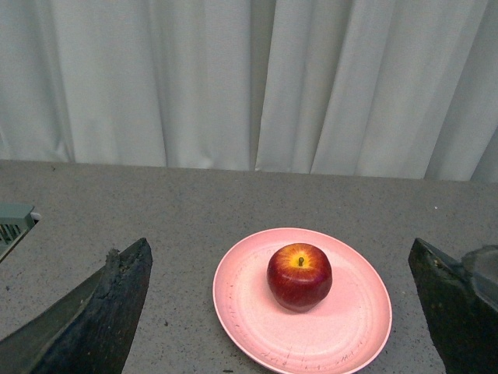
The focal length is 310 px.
To get the tool pointing straight at the apple at 299,270, which way do I go and by how much? A rough figure will do. Answer: Right 50 millimeters and down 196 millimeters.
Tell me how far the end effector's fingertips are from the plate at 336,338. A rough figure will do. Answer: 322 millimeters.
Please estimate how far the apple at 299,270 lies ahead of the gripper tips along its pointing axis. A rough figure will do. Answer: 190 millimeters.
